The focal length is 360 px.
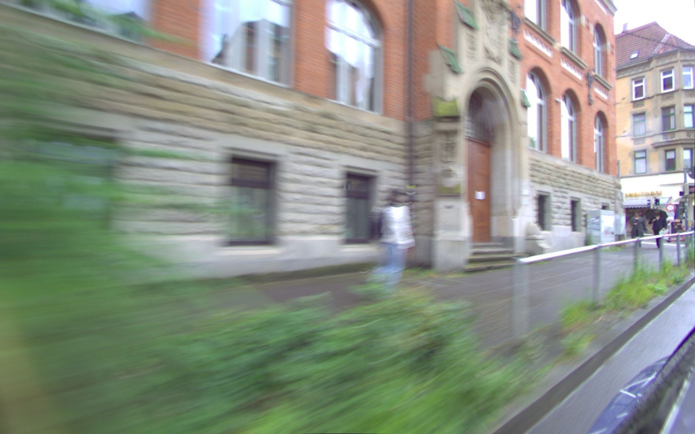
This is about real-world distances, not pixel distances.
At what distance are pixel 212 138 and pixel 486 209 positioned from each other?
27.6ft

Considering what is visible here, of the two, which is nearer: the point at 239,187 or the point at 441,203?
the point at 239,187

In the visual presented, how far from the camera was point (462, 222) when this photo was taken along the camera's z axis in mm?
8929

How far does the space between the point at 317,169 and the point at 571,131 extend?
12.8m

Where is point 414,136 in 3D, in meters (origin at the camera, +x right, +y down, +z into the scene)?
(1.91, -1.96, 9.54)

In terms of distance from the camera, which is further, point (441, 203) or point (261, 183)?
point (441, 203)

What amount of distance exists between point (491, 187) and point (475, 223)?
1409mm

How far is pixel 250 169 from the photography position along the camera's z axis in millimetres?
8666

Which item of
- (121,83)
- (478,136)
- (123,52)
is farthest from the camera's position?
(478,136)

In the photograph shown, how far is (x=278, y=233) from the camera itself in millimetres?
7307

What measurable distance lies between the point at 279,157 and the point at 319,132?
1104mm

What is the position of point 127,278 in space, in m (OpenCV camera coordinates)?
(-3.26, 0.96, 5.43)

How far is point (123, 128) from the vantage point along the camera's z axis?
553cm

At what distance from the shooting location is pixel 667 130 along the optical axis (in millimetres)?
31770

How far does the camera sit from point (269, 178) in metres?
7.41

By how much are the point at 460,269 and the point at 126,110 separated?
7.15 metres

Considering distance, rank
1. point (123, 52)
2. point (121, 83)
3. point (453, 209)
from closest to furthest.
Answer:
point (123, 52) → point (121, 83) → point (453, 209)

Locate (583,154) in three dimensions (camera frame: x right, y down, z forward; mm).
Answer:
(10263, -2411, 15311)

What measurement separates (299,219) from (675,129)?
39049mm

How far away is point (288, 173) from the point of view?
729 cm

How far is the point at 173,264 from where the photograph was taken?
19.2 feet

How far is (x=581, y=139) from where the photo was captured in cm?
1541

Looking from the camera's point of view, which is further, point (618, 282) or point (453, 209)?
point (453, 209)
